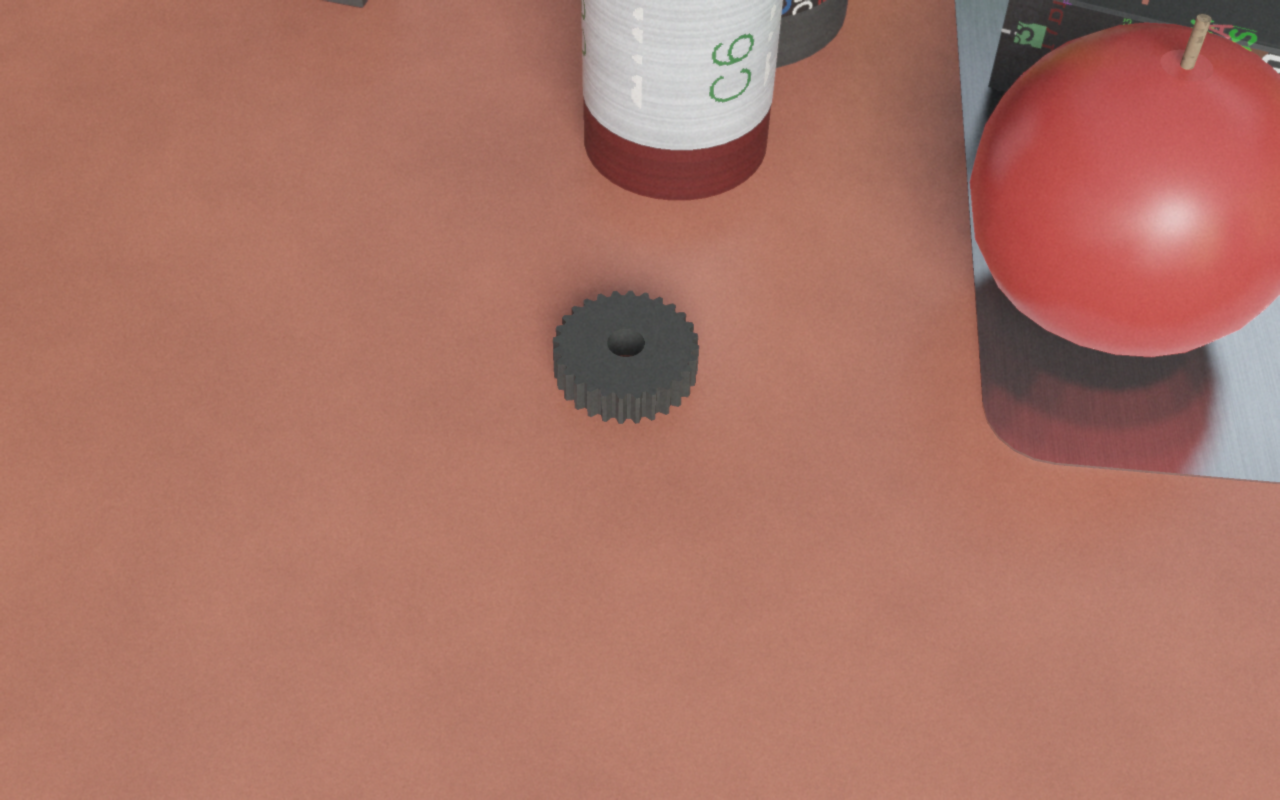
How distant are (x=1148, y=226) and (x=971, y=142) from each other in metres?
0.091

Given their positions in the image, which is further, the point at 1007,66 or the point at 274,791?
the point at 1007,66

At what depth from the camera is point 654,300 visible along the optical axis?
0.988 feet

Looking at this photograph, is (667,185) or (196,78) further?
(196,78)

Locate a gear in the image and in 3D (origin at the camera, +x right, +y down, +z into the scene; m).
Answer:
(625, 378), at (-0.003, -0.004, 0.287)

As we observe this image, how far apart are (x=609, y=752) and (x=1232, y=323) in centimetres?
14.2

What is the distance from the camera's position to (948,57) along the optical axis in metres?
0.368

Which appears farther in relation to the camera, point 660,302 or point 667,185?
point 667,185

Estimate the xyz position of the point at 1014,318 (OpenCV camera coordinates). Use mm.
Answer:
(79, -17, 309)

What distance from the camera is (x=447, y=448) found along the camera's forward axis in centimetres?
28.5

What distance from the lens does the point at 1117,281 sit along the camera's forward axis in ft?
0.876

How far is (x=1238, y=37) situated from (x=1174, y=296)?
0.305 ft

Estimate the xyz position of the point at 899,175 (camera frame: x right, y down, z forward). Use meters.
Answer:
(0.060, -0.052, 0.339)

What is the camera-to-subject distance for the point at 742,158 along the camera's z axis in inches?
13.00

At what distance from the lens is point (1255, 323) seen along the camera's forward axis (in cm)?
30.9

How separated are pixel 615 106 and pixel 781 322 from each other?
0.060 metres

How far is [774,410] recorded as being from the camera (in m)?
0.293

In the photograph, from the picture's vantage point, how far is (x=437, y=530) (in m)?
0.273
